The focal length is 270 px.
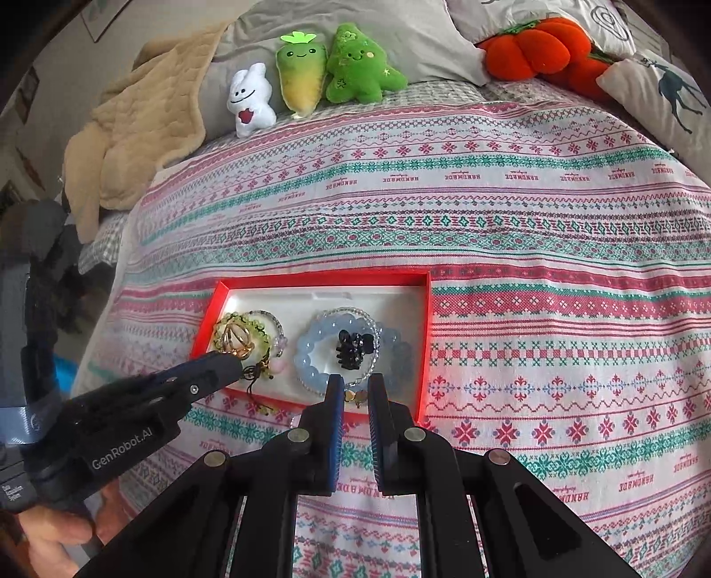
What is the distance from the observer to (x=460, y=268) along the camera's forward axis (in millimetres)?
212

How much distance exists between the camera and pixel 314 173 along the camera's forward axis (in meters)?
0.33

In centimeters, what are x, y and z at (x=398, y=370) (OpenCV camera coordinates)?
(2.5, 3.4, 15.8)

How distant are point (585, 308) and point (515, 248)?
0.08m

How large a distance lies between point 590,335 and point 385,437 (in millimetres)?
192

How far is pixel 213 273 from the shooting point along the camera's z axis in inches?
11.41

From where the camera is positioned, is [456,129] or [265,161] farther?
[265,161]

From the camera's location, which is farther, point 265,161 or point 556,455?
point 265,161

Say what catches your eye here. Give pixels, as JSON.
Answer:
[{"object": "blue bracelet", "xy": [307, 347]}]

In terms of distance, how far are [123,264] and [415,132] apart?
2.436 ft

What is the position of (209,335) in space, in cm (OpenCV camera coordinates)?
(-12.6, 1.9, 21.0)

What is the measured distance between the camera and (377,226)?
25.5cm

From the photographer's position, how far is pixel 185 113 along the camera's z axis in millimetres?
501

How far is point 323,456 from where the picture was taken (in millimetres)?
74

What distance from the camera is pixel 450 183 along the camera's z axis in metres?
0.27

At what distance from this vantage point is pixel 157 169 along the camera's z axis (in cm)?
47.9

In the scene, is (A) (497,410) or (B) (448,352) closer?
(A) (497,410)

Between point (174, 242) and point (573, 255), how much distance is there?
517mm
